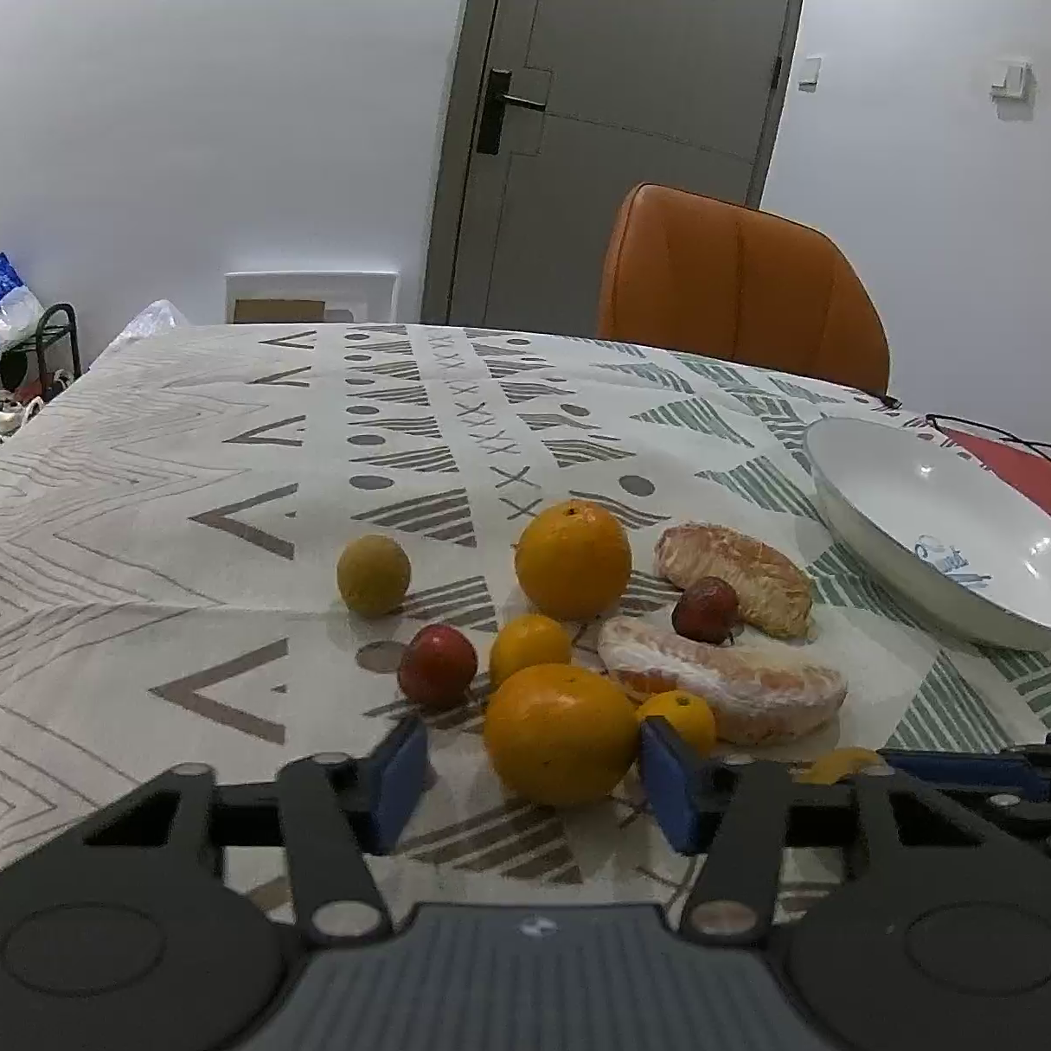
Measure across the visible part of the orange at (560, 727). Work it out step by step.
Actual size ~ 3.5 cm
Opposite edges: (560, 664), (560, 805)
Apparent size = 805 - 664 = 141 px
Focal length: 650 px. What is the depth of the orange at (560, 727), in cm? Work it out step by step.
Depth = focal length * actual size / apparent size = 650 * 3.5 / 141 = 16.1 cm
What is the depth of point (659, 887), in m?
0.146
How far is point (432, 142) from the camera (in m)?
1.316
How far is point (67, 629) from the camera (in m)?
0.174
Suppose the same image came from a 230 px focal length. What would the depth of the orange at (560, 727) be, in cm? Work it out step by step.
Depth = focal length * actual size / apparent size = 230 * 3.5 / 141 = 5.7 cm
